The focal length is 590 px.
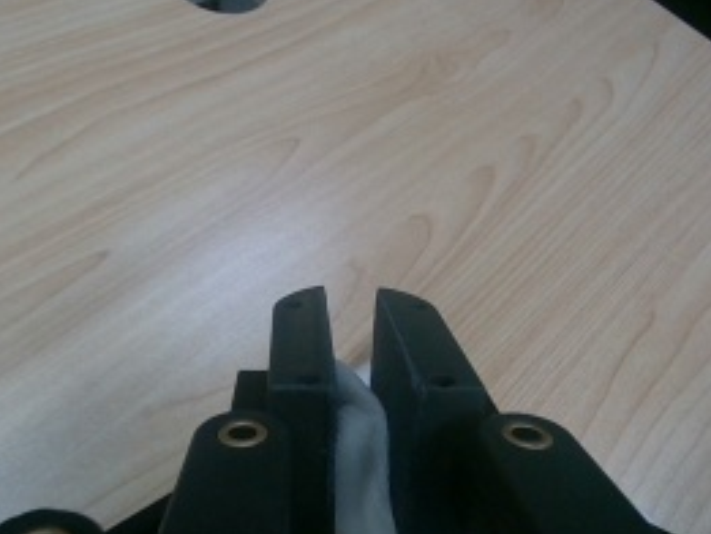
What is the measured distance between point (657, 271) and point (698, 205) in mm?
57

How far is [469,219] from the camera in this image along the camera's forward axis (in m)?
0.264

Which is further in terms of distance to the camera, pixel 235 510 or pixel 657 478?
pixel 657 478

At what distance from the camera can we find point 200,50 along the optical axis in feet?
0.900

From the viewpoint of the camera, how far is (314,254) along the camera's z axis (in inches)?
9.10

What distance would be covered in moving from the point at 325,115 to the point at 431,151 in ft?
0.169

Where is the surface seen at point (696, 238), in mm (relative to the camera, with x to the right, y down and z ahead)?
(160, -13, 299)

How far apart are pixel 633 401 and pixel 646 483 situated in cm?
3.1

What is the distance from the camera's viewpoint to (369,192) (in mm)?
257

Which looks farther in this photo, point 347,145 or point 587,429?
point 347,145

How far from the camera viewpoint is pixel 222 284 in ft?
0.698

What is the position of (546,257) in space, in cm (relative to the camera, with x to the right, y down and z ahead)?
(8.1, -0.4, 26.5)

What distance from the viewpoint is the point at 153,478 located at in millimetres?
171

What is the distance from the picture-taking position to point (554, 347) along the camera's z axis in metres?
0.241

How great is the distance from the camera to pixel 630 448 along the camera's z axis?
226mm

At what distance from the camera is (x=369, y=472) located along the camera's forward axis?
88 millimetres

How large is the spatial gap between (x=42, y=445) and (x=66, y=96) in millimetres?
147

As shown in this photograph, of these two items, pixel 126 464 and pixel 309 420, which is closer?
pixel 309 420

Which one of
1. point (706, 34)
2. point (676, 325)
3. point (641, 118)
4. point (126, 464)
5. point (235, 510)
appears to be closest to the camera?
point (235, 510)

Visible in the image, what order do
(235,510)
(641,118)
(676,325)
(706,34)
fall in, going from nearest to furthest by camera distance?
1. (235,510)
2. (676,325)
3. (641,118)
4. (706,34)

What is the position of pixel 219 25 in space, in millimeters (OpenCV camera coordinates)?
(-67, -118, 287)

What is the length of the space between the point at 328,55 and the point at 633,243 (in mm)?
169

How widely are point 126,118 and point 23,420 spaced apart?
0.131 meters
